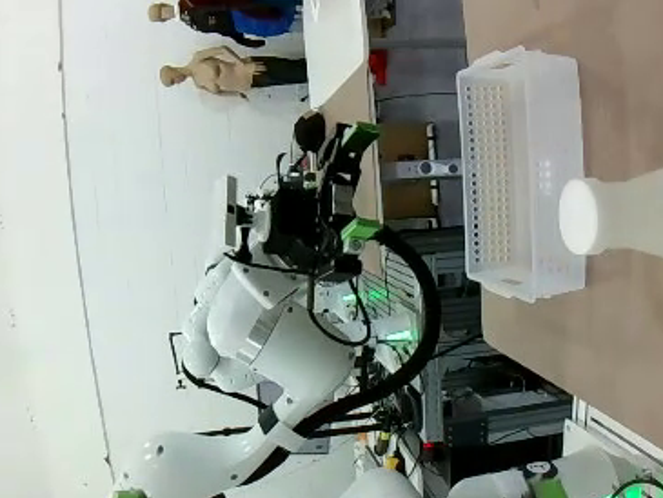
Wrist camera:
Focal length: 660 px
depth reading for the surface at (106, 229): 4.65 m
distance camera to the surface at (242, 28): 3.95 m
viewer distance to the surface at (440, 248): 2.00 m
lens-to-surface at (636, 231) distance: 0.40 m
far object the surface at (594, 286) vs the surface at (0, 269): the surface at (0, 269)
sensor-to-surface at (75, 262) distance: 4.61 m
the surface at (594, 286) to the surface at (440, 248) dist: 1.29 m
